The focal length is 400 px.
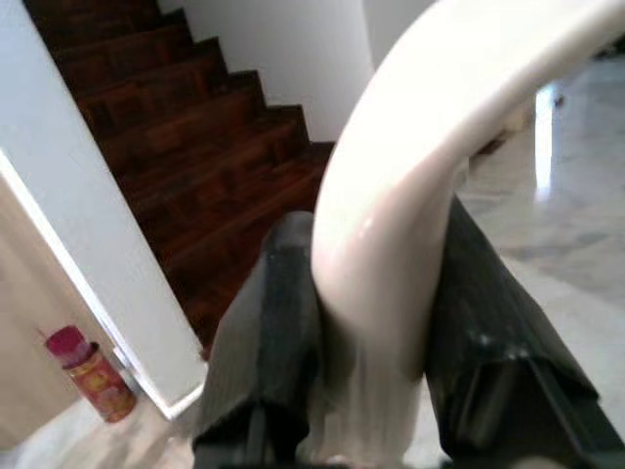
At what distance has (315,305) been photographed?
60mm

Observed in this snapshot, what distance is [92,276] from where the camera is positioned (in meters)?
0.78

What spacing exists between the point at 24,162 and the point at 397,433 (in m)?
0.80

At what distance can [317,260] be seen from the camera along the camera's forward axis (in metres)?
0.06

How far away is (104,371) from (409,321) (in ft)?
3.78

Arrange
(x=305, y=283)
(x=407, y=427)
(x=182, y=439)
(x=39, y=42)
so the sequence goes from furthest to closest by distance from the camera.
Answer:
1. (x=182, y=439)
2. (x=39, y=42)
3. (x=407, y=427)
4. (x=305, y=283)

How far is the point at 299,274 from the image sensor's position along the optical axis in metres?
0.06

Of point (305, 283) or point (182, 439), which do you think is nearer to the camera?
point (305, 283)

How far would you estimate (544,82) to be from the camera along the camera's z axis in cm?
6.8

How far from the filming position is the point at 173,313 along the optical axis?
89.3 cm

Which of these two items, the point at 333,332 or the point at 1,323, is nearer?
the point at 333,332

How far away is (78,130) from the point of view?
2.393ft

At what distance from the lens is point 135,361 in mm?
902

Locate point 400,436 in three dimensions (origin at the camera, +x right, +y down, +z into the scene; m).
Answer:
(0.021, 0.051, 0.094)

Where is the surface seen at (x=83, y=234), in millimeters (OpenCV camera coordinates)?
(-444, 20, 763)

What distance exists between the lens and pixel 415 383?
7.5 cm

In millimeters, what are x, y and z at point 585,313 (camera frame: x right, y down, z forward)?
(659, 218, 958)

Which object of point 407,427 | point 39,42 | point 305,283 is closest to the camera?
point 305,283

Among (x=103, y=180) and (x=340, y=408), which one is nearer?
(x=340, y=408)

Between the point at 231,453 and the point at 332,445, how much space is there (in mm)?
26

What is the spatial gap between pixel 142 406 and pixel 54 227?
60.9 centimetres
